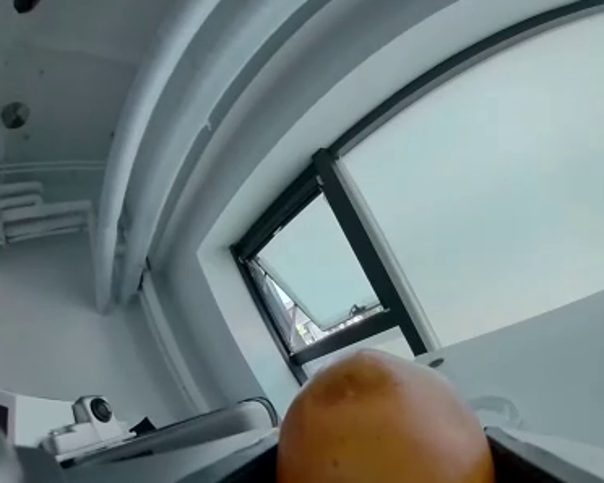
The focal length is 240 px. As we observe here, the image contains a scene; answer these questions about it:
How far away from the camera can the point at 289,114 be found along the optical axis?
1033 millimetres

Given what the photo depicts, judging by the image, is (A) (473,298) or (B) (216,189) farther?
(B) (216,189)

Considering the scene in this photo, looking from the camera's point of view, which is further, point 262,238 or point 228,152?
point 262,238

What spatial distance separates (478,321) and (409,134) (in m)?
0.917

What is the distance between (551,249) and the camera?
65.3cm

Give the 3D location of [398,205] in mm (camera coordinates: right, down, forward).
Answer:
(433, -180, 1095)

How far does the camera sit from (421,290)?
103.3 cm

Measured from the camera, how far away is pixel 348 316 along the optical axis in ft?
5.164

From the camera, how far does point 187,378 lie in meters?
1.653

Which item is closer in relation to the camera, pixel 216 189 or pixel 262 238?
pixel 216 189

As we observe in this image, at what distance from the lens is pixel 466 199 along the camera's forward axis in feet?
2.917

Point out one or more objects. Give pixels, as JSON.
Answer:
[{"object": "large window", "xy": [560, 200]}]

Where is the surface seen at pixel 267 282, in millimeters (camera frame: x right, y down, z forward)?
(-247, 274, 1747)

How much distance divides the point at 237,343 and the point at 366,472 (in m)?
1.538

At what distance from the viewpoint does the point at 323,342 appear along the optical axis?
134.6cm

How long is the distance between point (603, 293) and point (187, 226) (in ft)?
6.605

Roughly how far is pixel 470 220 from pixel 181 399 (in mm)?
2463

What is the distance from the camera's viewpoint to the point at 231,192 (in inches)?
51.50
